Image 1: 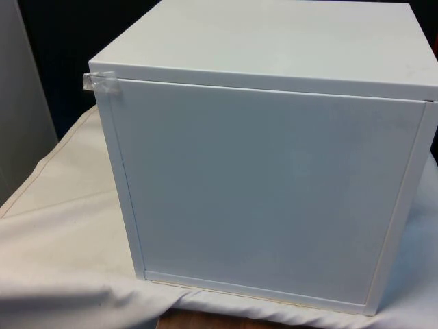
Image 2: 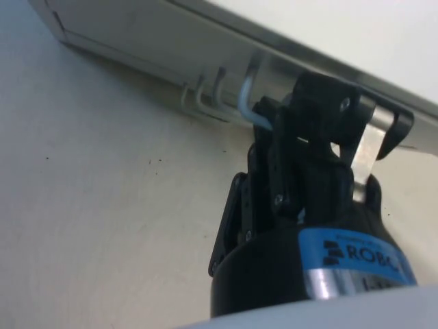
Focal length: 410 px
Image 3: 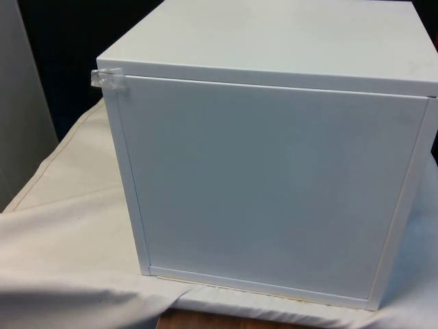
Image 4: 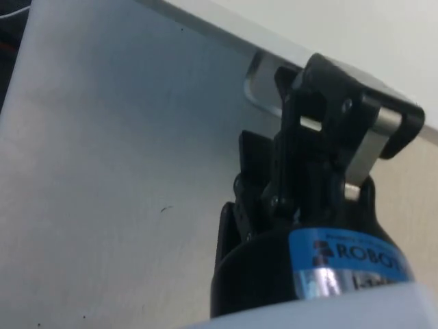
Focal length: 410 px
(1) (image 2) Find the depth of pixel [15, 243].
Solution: Its depth is about 48.8 cm.
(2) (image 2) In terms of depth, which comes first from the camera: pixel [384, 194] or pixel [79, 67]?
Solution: That would be pixel [79, 67].
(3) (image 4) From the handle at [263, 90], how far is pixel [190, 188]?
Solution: Best guess: 15.3 cm.
